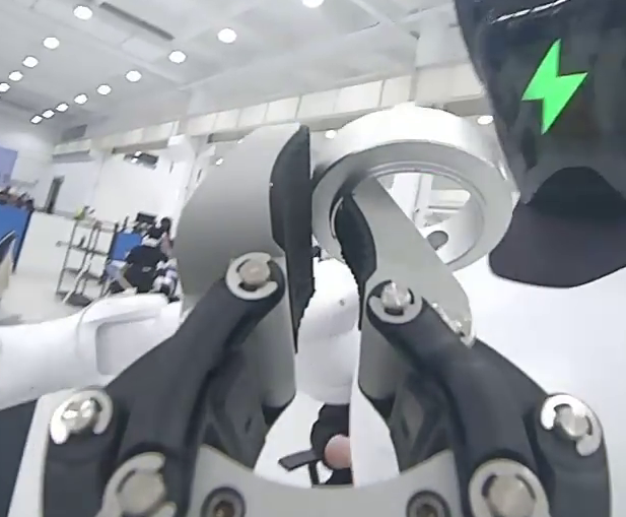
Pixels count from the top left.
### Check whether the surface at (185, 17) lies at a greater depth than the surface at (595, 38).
yes

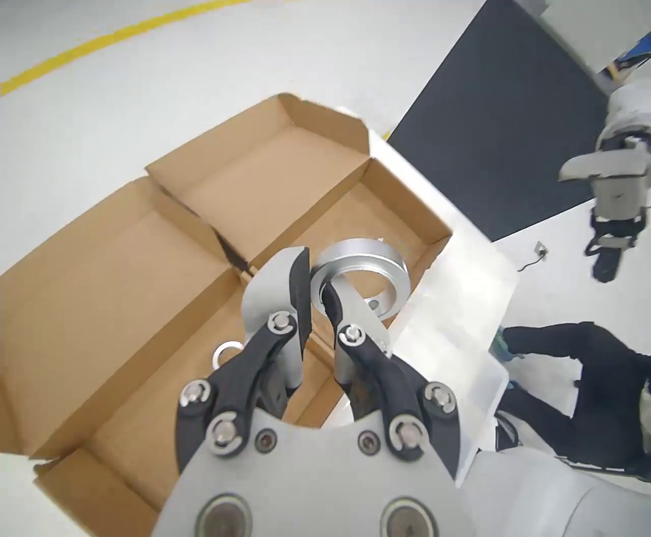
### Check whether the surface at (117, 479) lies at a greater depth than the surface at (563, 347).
no

